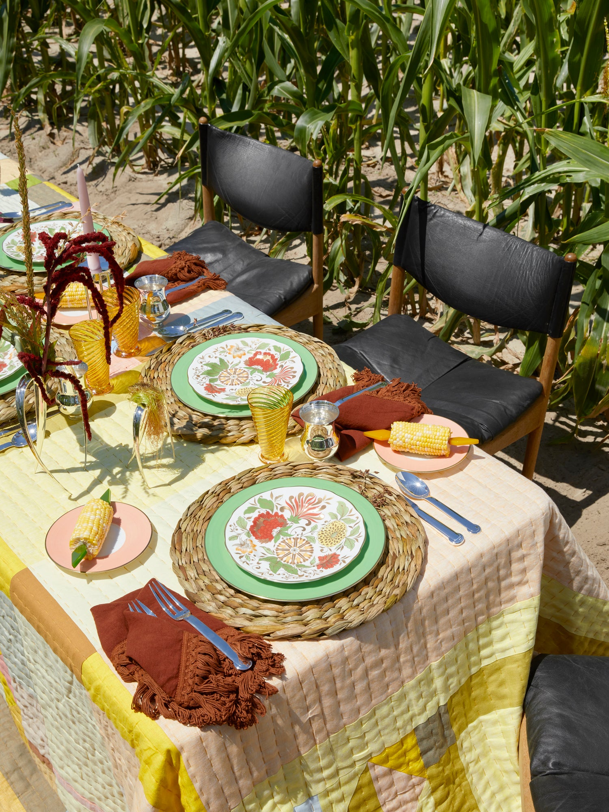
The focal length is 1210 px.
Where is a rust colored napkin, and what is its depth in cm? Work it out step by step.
Location: (185, 664)
Opposite edges: (91, 610), (264, 708)
Apparent span = √((264 − 91)² + (708 − 610)²) = 199 px
Physical span ≈ 28.2 cm
Distance from the camera = focal length × physical span ÷ apparent span = 1210 × 28.2 ÷ 199 = 171.5 cm
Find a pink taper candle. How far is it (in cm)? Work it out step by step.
Location: (86, 216)
Opposite edges: (78, 164), (95, 272)
Apparent span = √((95 − 78)² + (272 − 164)²) = 109 px
Physical span ≈ 20.6 cm
Distance from the camera = focal length × physical span ÷ apparent span = 1210 × 20.6 ÷ 109 = 228.7 cm
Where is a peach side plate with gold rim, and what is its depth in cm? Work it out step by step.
Location: (113, 545)
Opposite edges: (46, 549), (151, 531)
Apparent span = √((151 − 46)² + (549 − 531)²) = 107 px
Physical span ≈ 16.9 cm
Distance from the camera = focal length × physical span ÷ apparent span = 1210 × 16.9 ÷ 107 = 191.1 cm
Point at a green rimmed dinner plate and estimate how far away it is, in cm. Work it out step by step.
Location: (303, 587)
Opposite edges: (205, 551), (384, 541)
Apparent span = √((384 − 205)² + (551 − 541)²) = 179 px
Physical span ≈ 27.3 cm
Distance from the camera = focal length × physical span ÷ apparent span = 1210 × 27.3 ÷ 179 = 184.5 cm
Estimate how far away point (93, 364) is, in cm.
222.5
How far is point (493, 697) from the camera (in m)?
2.055
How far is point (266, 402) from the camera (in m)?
2.020
